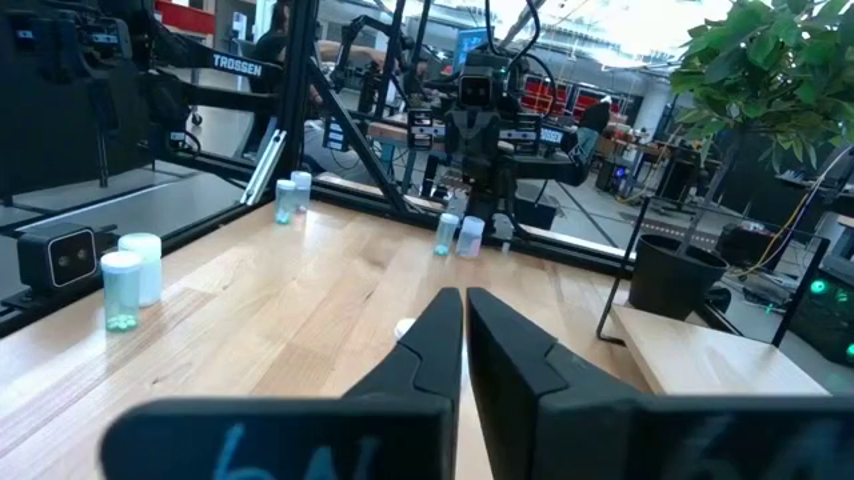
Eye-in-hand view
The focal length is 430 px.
Query: Looking at this photo directly, which side of the picture is the bottle at (120, 262) on, right or left?
Result: left
Query: For a grab at the centre of this view, which way should the robot correct to get the white cap at (143, 244), left or right?
Result: left
